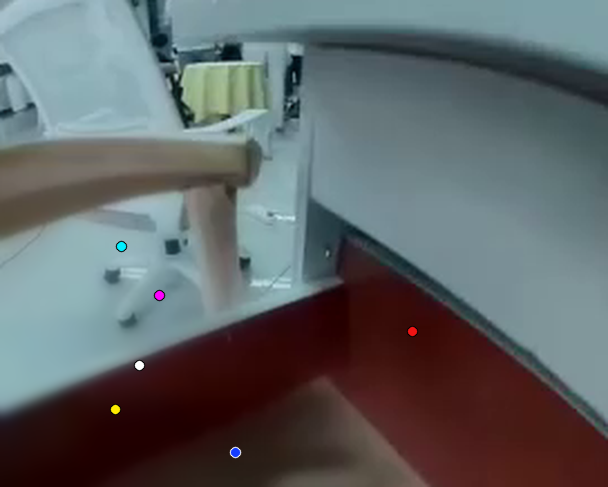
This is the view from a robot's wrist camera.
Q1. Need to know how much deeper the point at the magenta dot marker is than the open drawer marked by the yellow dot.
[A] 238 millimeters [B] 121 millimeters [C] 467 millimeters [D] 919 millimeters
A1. D

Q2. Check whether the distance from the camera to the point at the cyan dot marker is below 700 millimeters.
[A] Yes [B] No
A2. B

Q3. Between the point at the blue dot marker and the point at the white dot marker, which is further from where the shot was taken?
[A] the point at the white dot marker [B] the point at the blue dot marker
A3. B

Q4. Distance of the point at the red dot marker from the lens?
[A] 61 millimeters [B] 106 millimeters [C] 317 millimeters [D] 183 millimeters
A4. D

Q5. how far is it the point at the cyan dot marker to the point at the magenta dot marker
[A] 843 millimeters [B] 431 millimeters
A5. B

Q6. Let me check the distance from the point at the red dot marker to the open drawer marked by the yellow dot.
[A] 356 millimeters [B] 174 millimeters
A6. B

